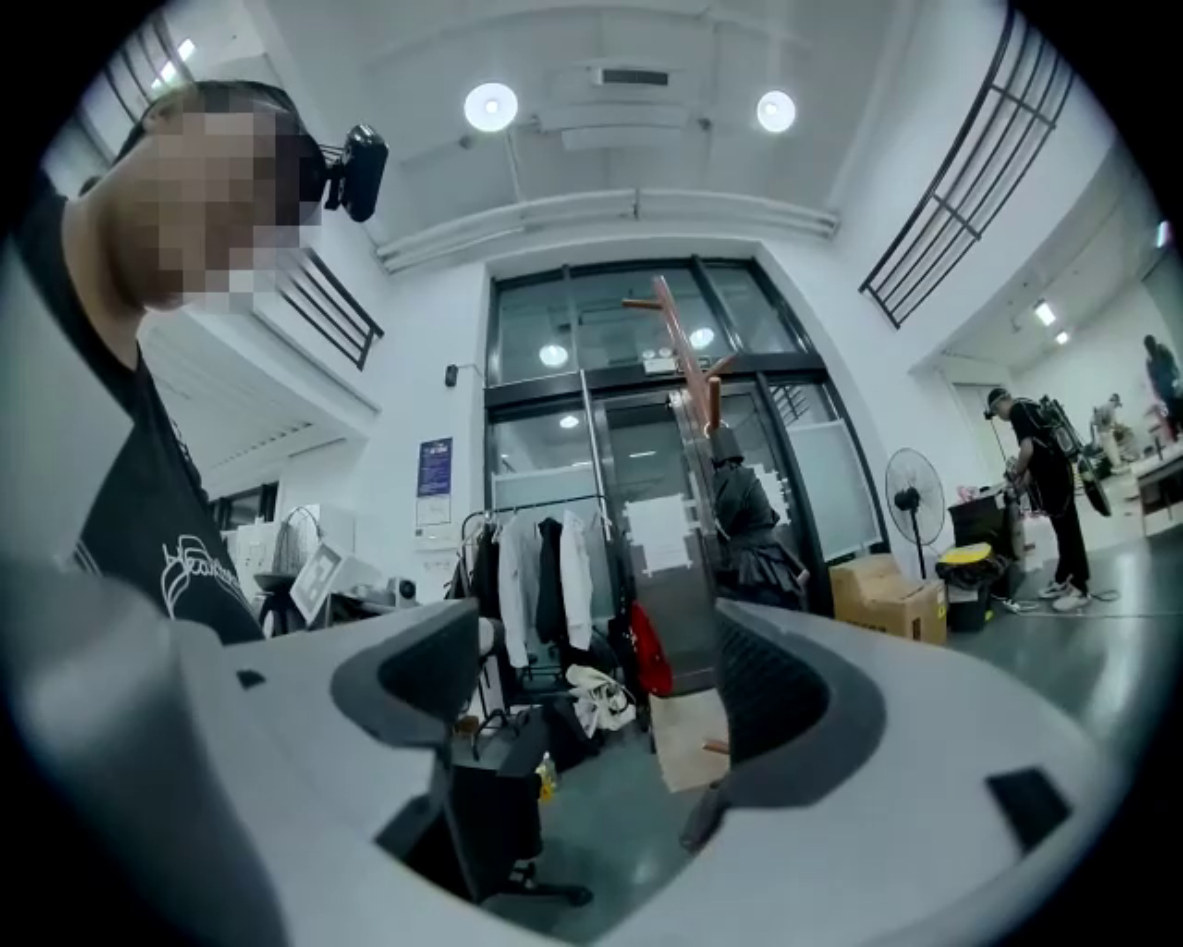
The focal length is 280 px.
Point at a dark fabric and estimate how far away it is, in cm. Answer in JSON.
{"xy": [551, 616], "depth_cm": 130.2}
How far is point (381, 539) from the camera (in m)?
1.762
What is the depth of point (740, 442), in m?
2.168
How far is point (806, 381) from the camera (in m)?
2.373
